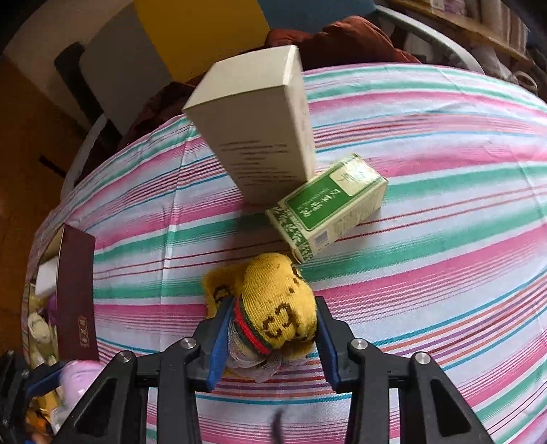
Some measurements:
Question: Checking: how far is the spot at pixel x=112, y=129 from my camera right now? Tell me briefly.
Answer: The camera is separated from the spot at pixel x=112, y=129 by 29.7 in.

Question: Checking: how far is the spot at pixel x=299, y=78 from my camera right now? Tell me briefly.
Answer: The camera is separated from the spot at pixel x=299, y=78 by 3.8 in.

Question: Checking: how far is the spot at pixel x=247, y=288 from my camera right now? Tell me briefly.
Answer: The camera is separated from the spot at pixel x=247, y=288 by 4.0 in.

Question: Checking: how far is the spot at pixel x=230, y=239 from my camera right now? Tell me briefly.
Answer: The camera is separated from the spot at pixel x=230, y=239 by 6.4 in.

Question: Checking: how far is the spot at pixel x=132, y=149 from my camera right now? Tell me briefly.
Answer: The camera is separated from the spot at pixel x=132, y=149 by 11.5 in.

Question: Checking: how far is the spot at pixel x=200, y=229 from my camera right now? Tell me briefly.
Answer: The camera is separated from the spot at pixel x=200, y=229 by 6.8 in.

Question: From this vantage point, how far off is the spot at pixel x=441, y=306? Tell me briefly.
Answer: The range from the camera to the spot at pixel x=441, y=306 is 3.9 in.

